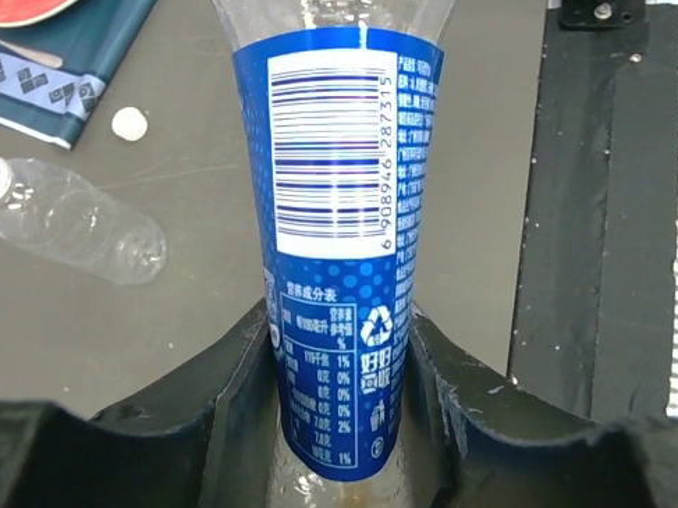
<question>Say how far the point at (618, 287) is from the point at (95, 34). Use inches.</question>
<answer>22.5 inches</answer>
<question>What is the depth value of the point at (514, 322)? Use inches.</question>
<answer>17.2 inches</answer>
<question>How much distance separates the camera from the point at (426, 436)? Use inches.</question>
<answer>3.3 inches</answer>
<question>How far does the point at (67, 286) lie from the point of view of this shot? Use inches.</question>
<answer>20.4 inches</answer>
